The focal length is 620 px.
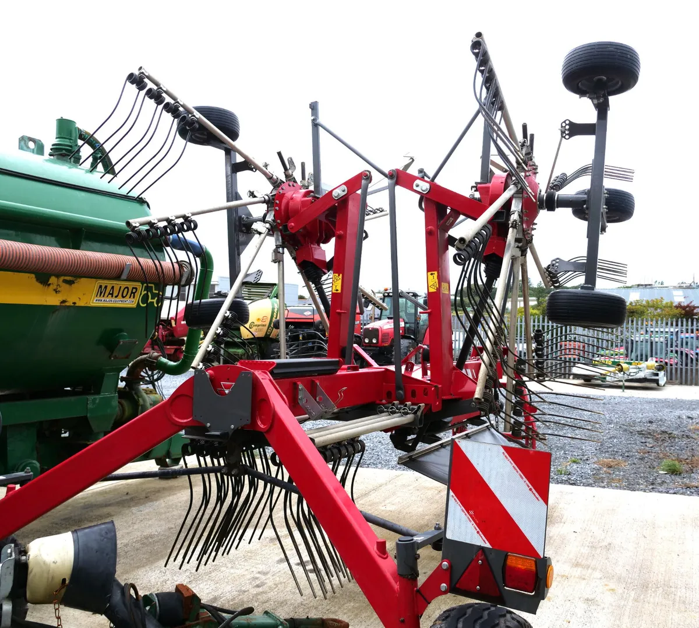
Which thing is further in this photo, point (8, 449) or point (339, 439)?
point (8, 449)

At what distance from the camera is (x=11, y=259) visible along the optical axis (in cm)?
259

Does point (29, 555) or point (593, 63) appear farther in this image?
point (593, 63)

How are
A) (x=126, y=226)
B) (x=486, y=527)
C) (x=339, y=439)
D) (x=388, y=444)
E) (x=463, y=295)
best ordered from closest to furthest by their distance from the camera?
(x=486, y=527)
(x=339, y=439)
(x=463, y=295)
(x=126, y=226)
(x=388, y=444)

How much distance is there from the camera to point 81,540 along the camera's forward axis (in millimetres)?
2076

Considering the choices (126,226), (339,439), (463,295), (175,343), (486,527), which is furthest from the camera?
(175,343)

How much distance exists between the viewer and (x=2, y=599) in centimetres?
196

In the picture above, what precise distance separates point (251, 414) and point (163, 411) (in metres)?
0.36

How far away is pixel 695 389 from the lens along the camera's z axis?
12.8 metres

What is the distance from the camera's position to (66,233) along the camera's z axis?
308cm

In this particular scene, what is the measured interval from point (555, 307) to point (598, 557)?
142 cm

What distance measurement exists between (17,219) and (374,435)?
227 inches

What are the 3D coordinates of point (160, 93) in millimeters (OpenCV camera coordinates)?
(-1032, -1205, 3365)

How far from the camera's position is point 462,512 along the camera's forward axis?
1.84 metres

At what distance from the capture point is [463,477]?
1.87 metres

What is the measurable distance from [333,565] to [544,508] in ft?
3.81

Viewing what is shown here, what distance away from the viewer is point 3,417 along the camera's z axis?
3000 mm

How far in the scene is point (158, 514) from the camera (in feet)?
13.2

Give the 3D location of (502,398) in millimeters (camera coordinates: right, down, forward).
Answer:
(909, 502, 3664)

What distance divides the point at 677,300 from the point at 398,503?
31.5 meters

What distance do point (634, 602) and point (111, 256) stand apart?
2.90 meters

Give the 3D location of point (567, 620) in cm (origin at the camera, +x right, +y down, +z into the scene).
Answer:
(91, 127, 257)

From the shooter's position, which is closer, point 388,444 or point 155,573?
point 155,573
